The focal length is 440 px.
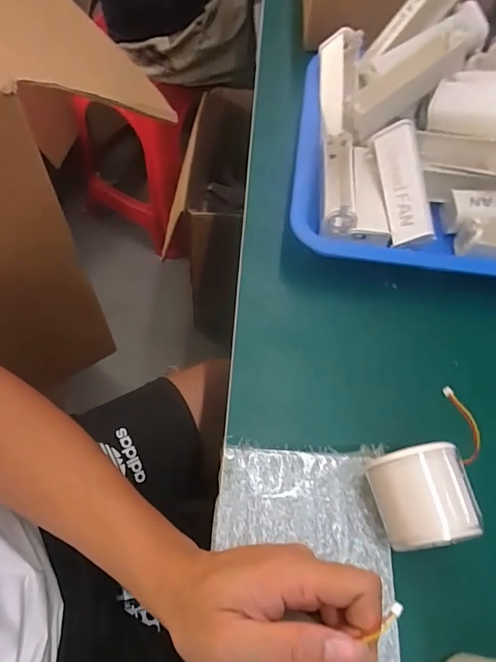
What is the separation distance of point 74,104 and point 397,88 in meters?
0.852

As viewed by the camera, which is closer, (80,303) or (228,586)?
(228,586)

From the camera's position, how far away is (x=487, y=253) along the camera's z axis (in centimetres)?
40.1

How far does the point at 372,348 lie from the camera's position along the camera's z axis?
40.3cm

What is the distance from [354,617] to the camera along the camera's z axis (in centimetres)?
19.9

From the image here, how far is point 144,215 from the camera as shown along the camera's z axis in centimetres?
127.2

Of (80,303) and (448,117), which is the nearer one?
(448,117)

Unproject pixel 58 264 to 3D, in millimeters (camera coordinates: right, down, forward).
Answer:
(-222, -73, 519)

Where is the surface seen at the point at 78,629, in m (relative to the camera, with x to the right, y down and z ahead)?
(-0.178, 0.315, 0.405)

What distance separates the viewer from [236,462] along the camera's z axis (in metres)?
0.321

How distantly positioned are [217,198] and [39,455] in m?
1.041

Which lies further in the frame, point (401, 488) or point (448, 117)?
point (448, 117)

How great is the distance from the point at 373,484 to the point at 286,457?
6.7 cm

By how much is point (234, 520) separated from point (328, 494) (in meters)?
0.071

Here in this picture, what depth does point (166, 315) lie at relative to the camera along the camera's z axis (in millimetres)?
1370

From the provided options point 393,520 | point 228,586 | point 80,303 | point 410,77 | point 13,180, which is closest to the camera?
point 228,586

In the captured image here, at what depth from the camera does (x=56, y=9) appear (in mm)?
586

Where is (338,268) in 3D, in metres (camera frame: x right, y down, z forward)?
(0.079, -0.051, 0.427)

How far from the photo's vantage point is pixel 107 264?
4.450ft

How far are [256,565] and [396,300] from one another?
27.2 cm

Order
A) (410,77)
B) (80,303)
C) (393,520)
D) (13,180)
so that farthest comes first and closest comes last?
(80,303) → (410,77) → (13,180) → (393,520)

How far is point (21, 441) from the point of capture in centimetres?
29.2
